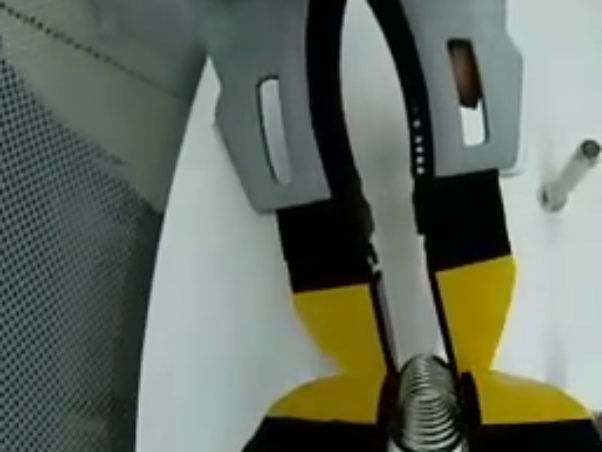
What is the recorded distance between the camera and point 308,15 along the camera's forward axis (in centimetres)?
11.2

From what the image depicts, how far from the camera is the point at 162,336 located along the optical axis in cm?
25.0

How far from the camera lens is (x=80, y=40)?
0.814 ft

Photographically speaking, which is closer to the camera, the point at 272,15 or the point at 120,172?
the point at 272,15

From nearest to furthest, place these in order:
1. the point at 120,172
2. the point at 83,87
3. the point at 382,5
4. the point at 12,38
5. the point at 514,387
the point at 514,387
the point at 382,5
the point at 12,38
the point at 83,87
the point at 120,172

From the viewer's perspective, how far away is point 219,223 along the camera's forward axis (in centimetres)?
26.2

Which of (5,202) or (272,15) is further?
(5,202)

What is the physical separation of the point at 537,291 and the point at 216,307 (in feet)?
0.526

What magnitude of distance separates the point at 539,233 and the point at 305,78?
174mm

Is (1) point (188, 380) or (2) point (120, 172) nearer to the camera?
(1) point (188, 380)

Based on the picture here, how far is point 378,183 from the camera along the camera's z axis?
0.839 ft

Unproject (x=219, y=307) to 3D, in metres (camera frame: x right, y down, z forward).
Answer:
(-0.042, 0.041, 0.247)

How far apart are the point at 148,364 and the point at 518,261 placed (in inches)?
7.75

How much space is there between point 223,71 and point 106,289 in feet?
0.647

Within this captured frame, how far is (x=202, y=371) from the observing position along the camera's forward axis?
9.42 inches

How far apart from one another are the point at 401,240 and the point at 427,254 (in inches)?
4.97

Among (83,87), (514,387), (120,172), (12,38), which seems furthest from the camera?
(120,172)

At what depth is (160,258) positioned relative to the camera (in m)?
0.262

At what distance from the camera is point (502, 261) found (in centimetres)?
11.5

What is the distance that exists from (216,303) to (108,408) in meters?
0.101

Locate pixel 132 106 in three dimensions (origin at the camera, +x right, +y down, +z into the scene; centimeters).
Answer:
(-10.9, -7.1, 29.6)

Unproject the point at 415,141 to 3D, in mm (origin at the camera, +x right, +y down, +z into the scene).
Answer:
(28, -21, 120)

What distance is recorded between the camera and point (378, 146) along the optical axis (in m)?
0.263
